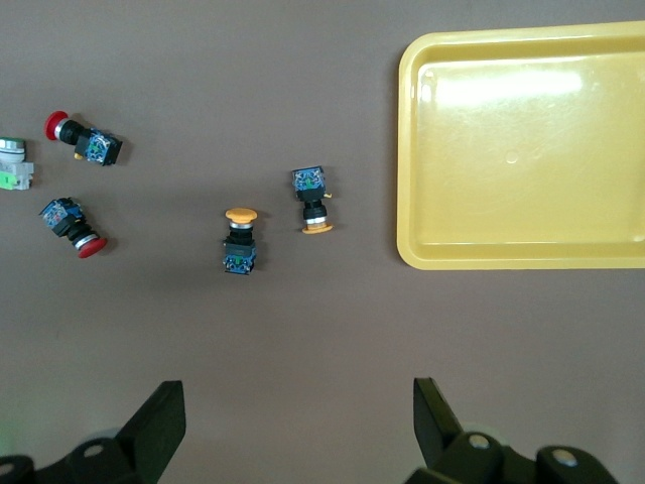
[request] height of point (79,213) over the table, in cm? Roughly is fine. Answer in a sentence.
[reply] Its height is 2 cm.
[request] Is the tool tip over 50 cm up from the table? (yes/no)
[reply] no
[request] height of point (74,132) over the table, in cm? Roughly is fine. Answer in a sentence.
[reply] Its height is 3 cm.
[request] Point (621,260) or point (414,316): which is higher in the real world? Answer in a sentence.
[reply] Point (621,260) is higher.
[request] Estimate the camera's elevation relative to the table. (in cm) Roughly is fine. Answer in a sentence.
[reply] It's 49 cm up.
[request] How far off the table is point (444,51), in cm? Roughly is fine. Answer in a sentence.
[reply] It's 2 cm up.
